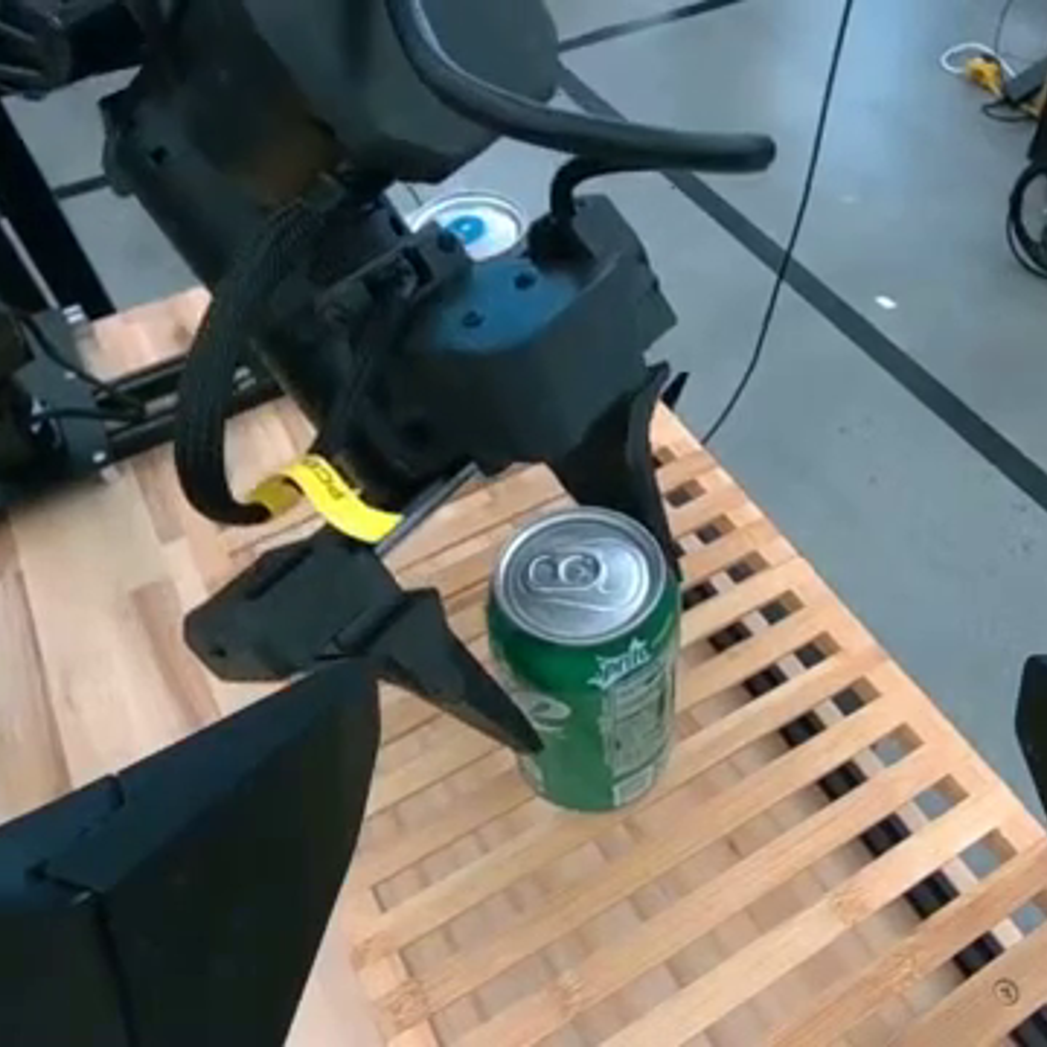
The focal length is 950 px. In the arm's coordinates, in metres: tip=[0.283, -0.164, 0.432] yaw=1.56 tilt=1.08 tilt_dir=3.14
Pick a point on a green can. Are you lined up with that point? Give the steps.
Green can: at (586, 664)
Spot straight below the gripper: below the image
Offset right in the image ≈ -0.026 m
Offset up in the image ≈ 0.106 m
Image right, in the arm's axes = (cos(yaw), sin(yaw)) = (cos(1.56), sin(1.56)) = (0.011, 1.000)
Image up, in the arm's axes = (-sin(yaw), cos(yaw)) = (-1.000, 0.011)
Move = offset right * image right + offset up * image up = -0.026 * (0.011, 1.000) + 0.106 * (-1.000, 0.011) = (-0.106, -0.025) m
Goal = tip + move = (0.283, -0.164) + (-0.106, -0.025) = (0.177, -0.189) m
Length of the move = sqrt((-0.106)^2 + (-0.025)^2) = 0.109 m
Lined up (within 0.02 m)? 0.109 >= 0.02, so no
